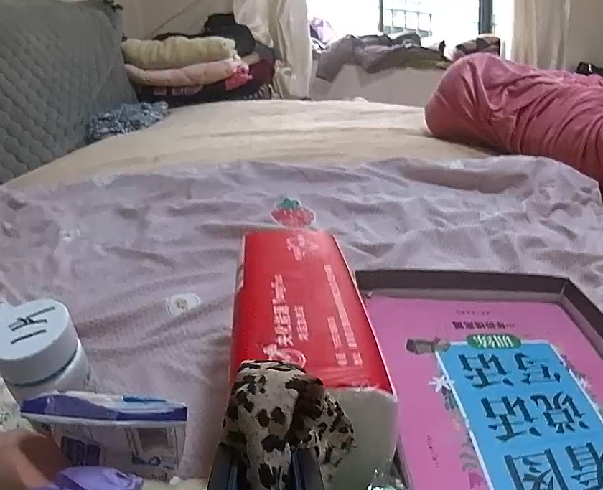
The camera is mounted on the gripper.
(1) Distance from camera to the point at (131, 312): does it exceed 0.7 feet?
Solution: Yes.
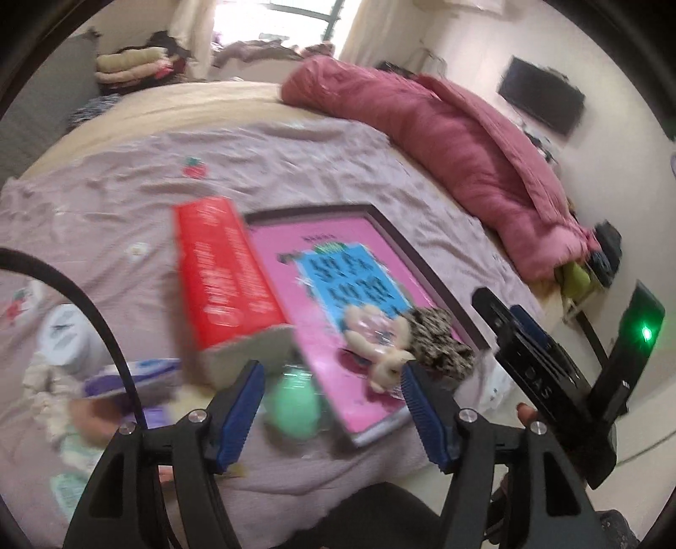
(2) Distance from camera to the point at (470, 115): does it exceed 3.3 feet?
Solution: No.
